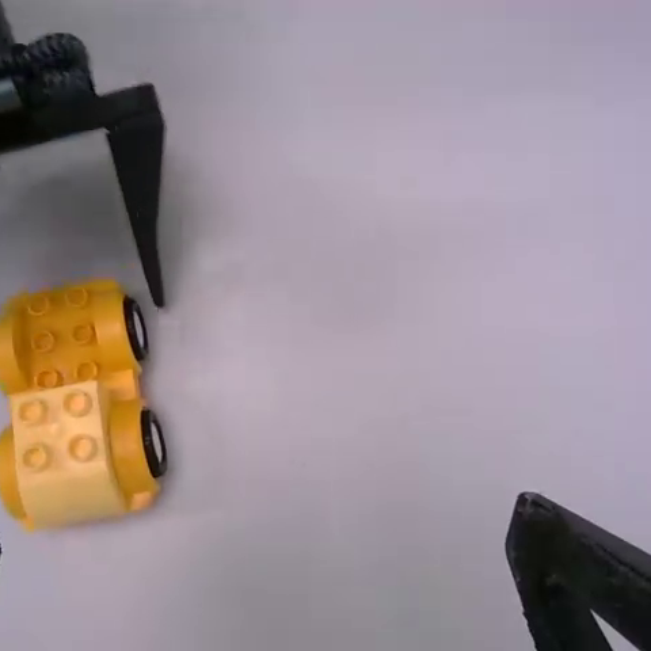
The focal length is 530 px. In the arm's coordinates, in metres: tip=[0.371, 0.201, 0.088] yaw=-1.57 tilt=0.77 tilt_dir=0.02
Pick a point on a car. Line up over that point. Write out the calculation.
Car: at (76, 319)
Where the gripper would land: (260, 516)
Error right in the image ~ -0.069 m
Error up in the image ~ 0.073 m
Image right, in the arm's axes = (cos(yaw), sin(yaw)) = (cos(-1.57), sin(-1.57)) = (0.001, -1.000)
Image up, in the arm's axes = (-sin(yaw), cos(yaw)) = (1.000, 0.001)
Move = error right * image right + error up * image up = -0.069 * (0.001, -1.000) + 0.073 * (1.000, 0.001) = (0.073, 0.069) m
Target = tip + move = (0.371, 0.201) + (0.073, 0.069) = (0.444, 0.270) m
Length of the move = sqrt(0.073**2 + 0.069**2) = 0.100 m
Already lined up (within 0.02 m)? 0.100 >= 0.02, so no
